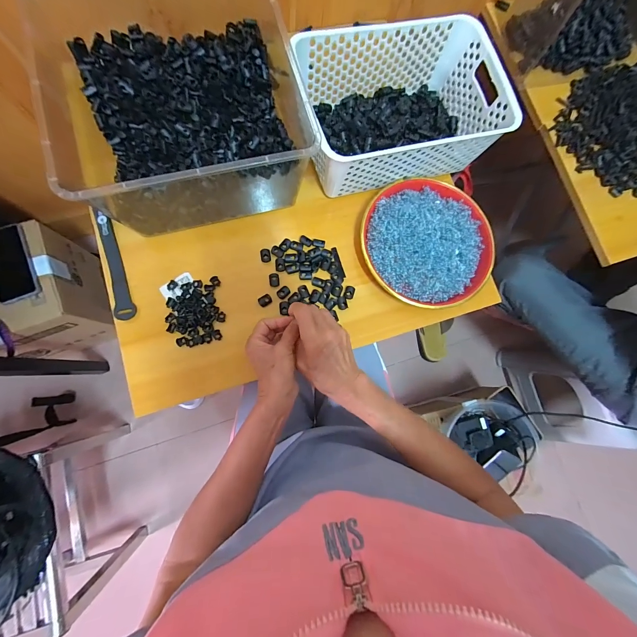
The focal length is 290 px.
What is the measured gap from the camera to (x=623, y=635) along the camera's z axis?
0.152 m

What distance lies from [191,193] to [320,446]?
39.8 cm

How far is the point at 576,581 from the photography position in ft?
0.581

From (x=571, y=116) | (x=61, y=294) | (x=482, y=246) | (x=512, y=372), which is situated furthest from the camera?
(x=512, y=372)

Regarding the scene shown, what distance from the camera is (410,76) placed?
1.679ft

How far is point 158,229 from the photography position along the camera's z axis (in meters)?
0.447

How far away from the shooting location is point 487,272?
0.471 meters

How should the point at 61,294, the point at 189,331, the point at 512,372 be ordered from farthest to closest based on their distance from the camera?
the point at 512,372 → the point at 61,294 → the point at 189,331

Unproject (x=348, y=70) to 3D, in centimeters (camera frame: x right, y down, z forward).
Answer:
(4.8, -40.0, 46.8)

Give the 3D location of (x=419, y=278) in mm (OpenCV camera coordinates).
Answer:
(162, -64, 465)

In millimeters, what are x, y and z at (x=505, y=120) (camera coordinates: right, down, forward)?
(286, -304, 444)

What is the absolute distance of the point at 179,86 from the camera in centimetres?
43.5

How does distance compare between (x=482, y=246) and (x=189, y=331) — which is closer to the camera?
(x=189, y=331)

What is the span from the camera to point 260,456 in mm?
340

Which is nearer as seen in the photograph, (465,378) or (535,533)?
(535,533)

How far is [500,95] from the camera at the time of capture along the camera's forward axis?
441 millimetres

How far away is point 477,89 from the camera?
476 millimetres

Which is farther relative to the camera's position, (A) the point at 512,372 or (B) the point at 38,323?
(A) the point at 512,372

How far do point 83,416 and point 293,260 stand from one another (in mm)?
871

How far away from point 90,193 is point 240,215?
0.205 meters

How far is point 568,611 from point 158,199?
0.562 meters

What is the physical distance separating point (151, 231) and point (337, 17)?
1.748 ft

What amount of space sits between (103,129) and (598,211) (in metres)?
0.863
